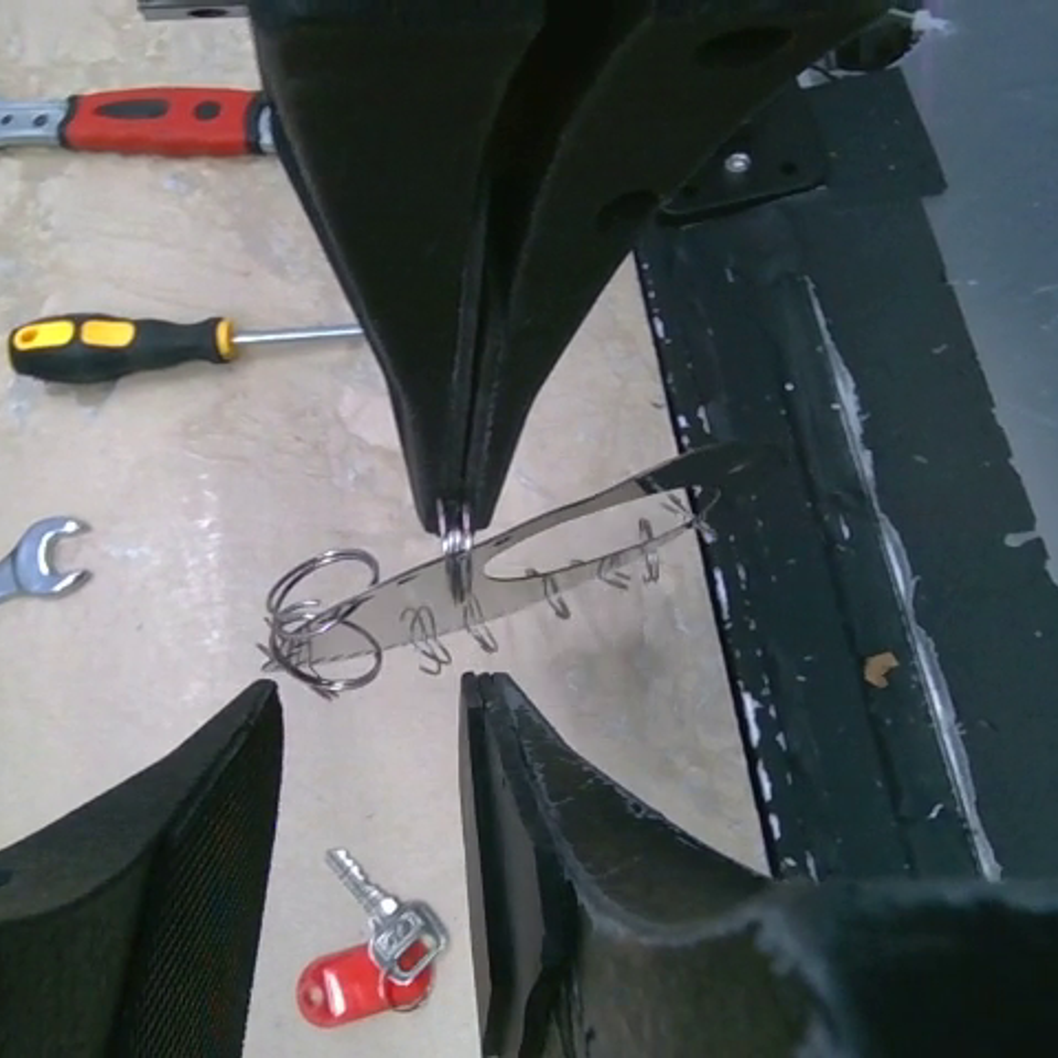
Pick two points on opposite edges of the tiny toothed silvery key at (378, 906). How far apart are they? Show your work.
Actual size: about 5.2 cm
Opposite edges: (331, 849), (427, 965)
Apparent size = sqrt((427 - 331)^2 + (965 - 849)^2) = 151 px
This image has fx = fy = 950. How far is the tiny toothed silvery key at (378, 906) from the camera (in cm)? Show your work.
Distance = focal length * actual size / apparent size = 950 * 5.2 / 151 = 32.7 cm
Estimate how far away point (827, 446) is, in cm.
35.3
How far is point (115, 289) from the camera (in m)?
0.447
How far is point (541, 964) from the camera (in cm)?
8.2
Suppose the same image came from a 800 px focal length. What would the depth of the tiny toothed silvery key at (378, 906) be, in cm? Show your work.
Distance = focal length * actual size / apparent size = 800 * 5.2 / 151 = 27.5 cm
